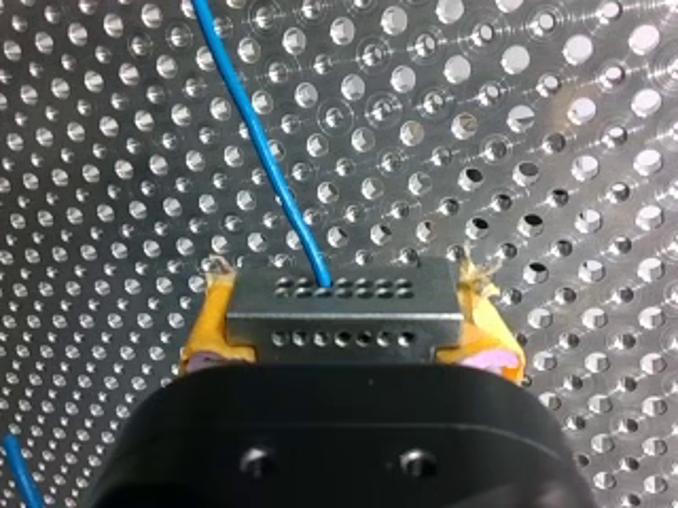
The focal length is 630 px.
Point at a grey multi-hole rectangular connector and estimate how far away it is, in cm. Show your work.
Location: (384, 318)
Edges: (227, 321), (457, 308)
Apparent size = sqrt((457 - 227)^2 + (321 - 308)^2) = 230 px
True size: about 4.3 cm
Distance from the camera = focal length * true size / apparent size = 630 * 4.3 / 230 = 11.8 cm
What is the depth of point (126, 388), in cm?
36.8
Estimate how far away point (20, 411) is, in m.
0.42
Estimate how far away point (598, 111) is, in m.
0.21
